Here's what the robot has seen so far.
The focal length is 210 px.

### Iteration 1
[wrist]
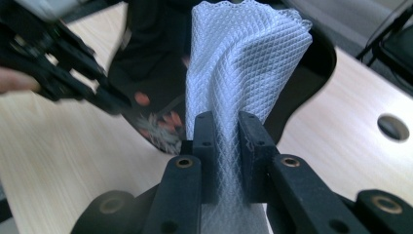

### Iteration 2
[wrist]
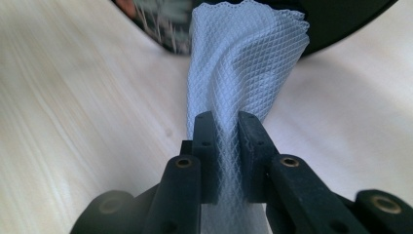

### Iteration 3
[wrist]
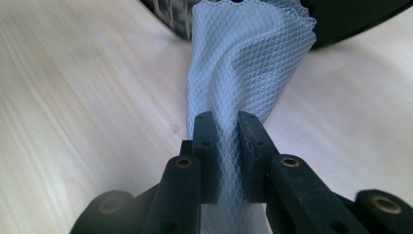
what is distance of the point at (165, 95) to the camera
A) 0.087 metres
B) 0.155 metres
B)

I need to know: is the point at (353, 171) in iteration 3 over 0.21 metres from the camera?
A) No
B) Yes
A)

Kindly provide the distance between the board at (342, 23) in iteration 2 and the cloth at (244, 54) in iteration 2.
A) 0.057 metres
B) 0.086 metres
B)

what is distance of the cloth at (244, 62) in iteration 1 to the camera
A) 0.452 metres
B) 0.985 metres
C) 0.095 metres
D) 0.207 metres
C)

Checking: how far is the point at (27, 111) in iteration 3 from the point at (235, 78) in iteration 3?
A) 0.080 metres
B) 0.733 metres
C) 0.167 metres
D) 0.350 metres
C)

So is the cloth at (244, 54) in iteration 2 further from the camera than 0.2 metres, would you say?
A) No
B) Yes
A)

